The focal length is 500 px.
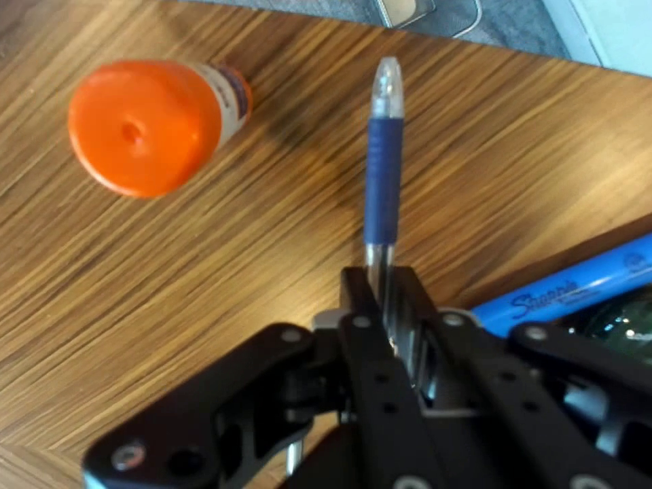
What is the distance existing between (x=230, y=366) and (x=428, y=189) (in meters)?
0.13

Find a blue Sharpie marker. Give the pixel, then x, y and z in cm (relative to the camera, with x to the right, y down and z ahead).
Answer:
(591,279), at (10.6, 1.4, 20.9)

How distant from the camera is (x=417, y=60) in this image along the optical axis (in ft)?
0.62

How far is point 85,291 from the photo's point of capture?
0.707 feet

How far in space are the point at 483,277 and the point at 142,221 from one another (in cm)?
14.9

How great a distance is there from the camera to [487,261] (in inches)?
8.68

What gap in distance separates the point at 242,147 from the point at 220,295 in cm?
6.7

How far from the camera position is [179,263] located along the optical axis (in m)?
0.21

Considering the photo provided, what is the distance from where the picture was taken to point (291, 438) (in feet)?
0.39

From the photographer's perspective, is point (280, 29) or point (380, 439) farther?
point (280, 29)

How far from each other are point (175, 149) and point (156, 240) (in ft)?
0.40

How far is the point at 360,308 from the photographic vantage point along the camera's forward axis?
0.14 meters

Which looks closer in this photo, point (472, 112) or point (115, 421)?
point (472, 112)

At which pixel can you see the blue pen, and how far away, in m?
(382,179), 0.162 m

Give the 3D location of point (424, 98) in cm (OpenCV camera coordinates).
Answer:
(3.7, -5.6, 19.4)

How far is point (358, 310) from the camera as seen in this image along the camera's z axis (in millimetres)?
136

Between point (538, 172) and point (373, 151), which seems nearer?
point (373, 151)

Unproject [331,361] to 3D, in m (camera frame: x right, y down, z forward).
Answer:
(0.001, 0.028, 0.121)

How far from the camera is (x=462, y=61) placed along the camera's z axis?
0.625 ft
